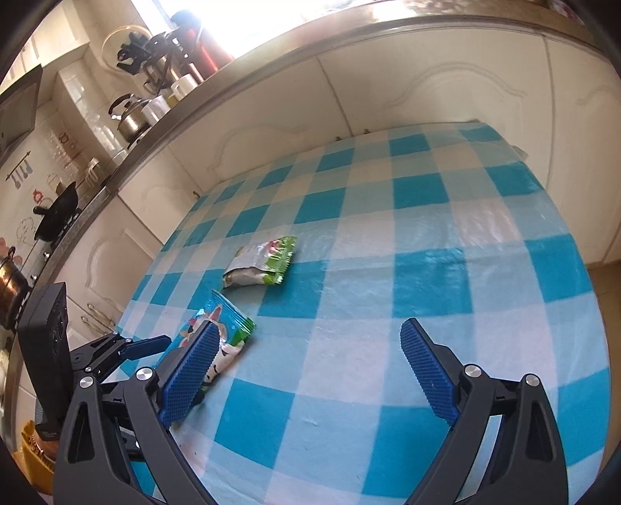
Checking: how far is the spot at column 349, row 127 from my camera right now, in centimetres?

Maybe 36.3cm.

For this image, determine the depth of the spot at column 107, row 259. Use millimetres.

It's about 617mm away.

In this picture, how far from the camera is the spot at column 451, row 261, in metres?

Roughly 0.154m.

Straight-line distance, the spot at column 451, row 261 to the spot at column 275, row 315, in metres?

Straight line: 0.143m.

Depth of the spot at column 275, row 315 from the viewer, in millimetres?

It's roughly 190mm from the lens.

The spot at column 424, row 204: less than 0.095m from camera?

no

